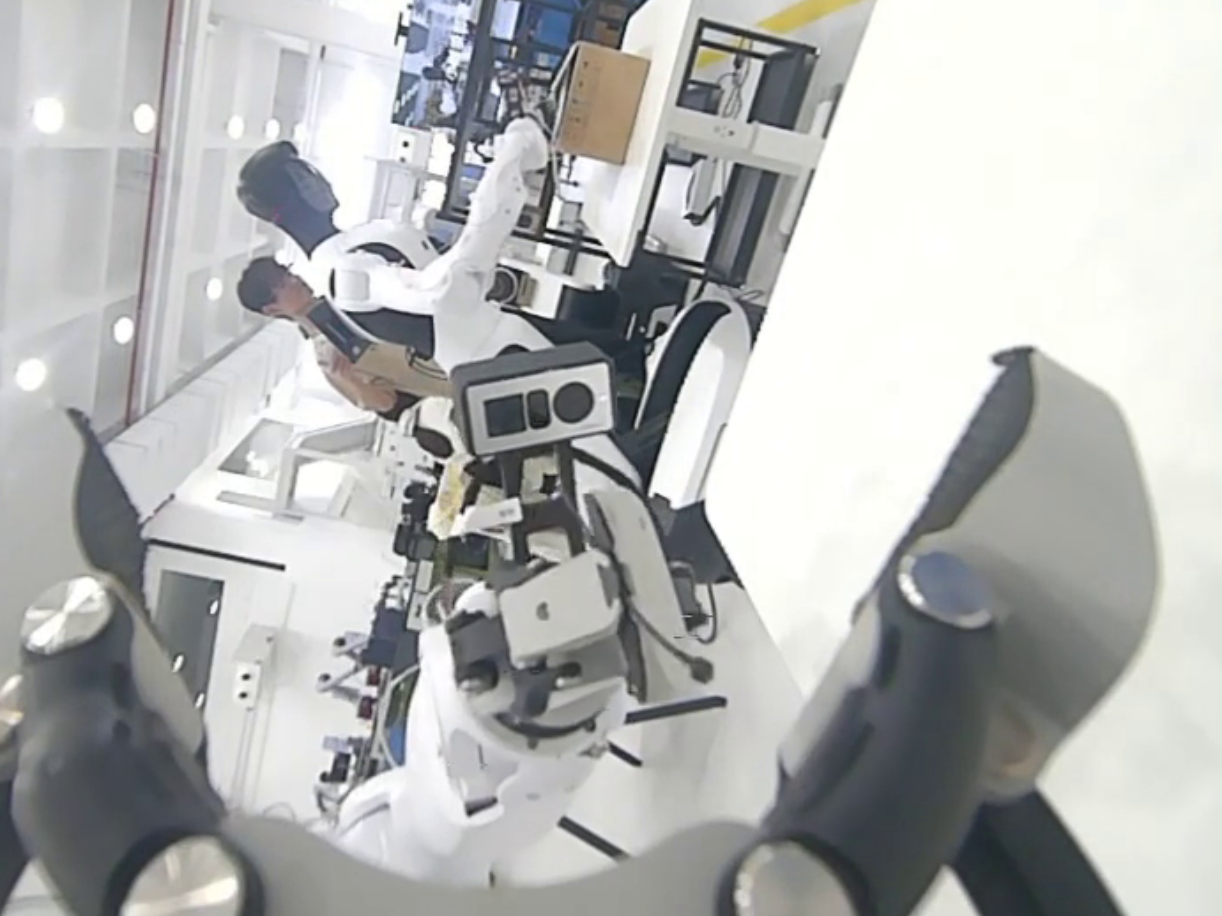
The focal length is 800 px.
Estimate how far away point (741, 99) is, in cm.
260.6
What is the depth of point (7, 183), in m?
4.245
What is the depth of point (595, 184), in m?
2.087
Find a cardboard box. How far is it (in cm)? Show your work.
Pixel: (602, 80)
Endpoints: (582, 155), (609, 49)
Size in pixels = √((609 − 582)² + (155 − 49)²) = 109 px
Physical size ≈ 21.7 cm
Depth = focal length × physical size / size in pixels = 800 × 21.7 / 109 = 159.3 cm
